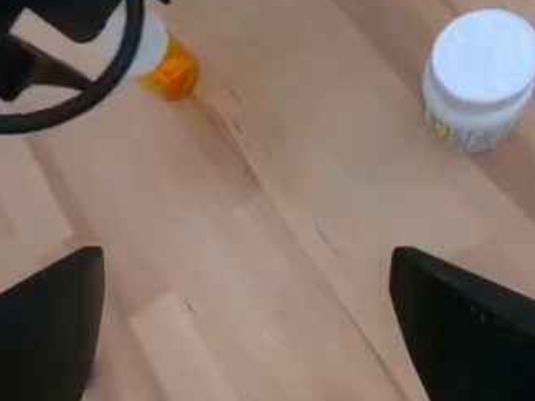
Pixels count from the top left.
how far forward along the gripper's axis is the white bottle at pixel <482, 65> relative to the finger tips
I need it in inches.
5.5
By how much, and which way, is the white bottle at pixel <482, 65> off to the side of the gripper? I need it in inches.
right by 4.4
